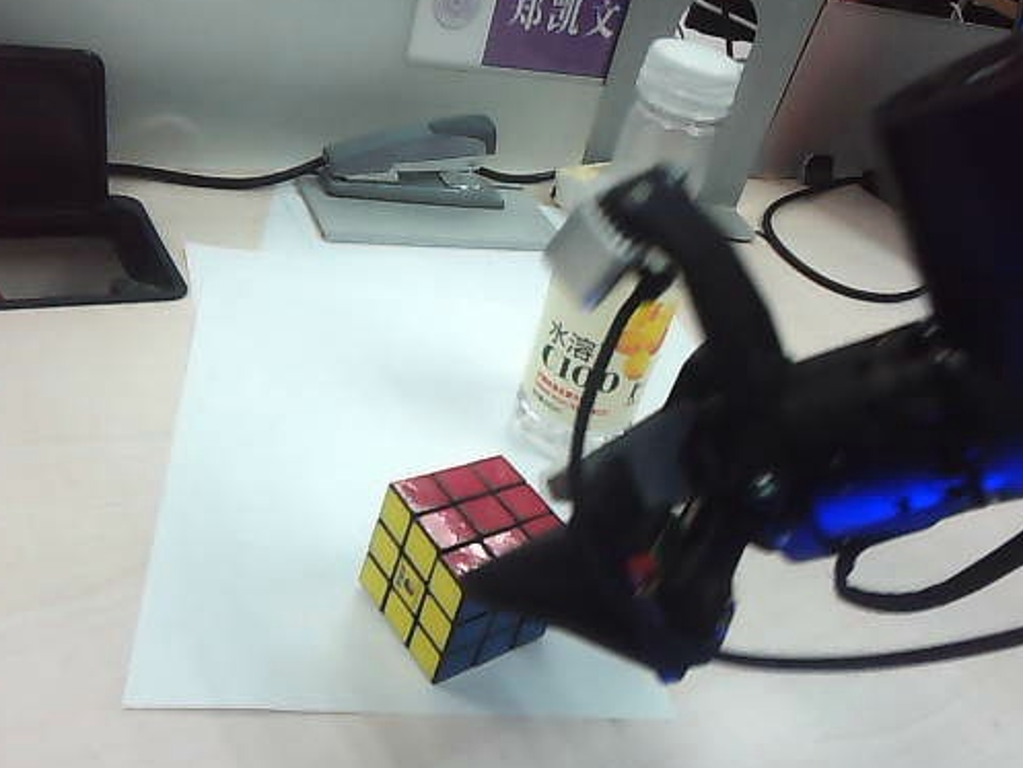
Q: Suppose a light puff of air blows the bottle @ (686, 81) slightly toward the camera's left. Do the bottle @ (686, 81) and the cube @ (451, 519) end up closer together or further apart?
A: closer together
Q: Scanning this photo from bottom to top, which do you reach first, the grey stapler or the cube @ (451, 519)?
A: the cube
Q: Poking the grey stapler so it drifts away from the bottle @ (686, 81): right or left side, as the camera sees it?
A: right
